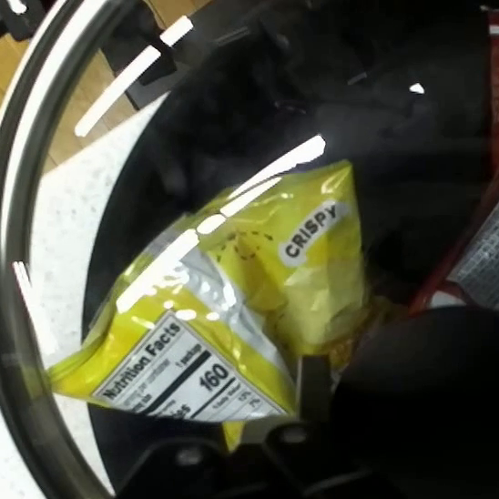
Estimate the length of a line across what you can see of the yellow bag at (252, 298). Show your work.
True size ≈ 8.6 cm
Endpoints: (93, 326), (364, 279)
Size in the image = √((364 - 93)² + (326 - 279)²) = 275 px
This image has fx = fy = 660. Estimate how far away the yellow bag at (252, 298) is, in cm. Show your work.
Distance from the camera = focal length · true size / size in the image = 660 · 8.6 / 275 = 20.6 cm
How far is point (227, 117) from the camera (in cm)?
22.6
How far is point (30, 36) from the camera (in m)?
0.247
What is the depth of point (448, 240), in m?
0.223
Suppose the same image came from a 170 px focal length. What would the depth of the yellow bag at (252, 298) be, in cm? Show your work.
Distance from the camera = focal length · true size / size in the image = 170 · 8.6 / 275 = 5.3 cm
